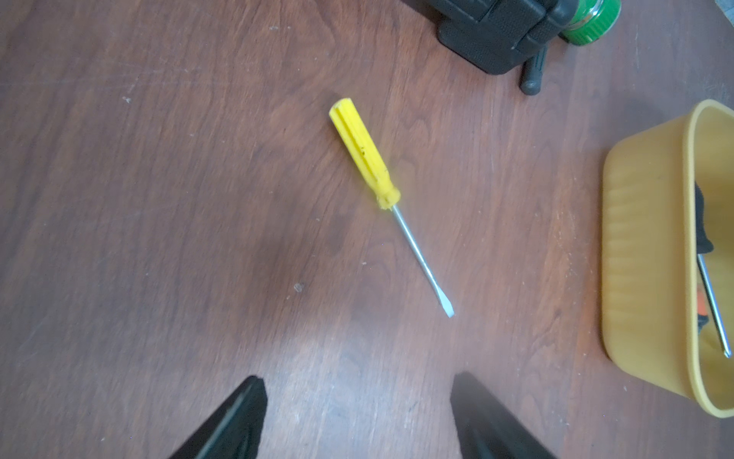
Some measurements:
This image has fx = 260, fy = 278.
How much distance separates the camera from the spot at pixel 402,43?
194 mm
What depth does the camera see the spot at pixel 575,196 at?
255 mm
The spot at pixel 204,193 — depth?
145 mm
Checking: how far is the spot at pixel 282,268 from my camera right now?
157 mm
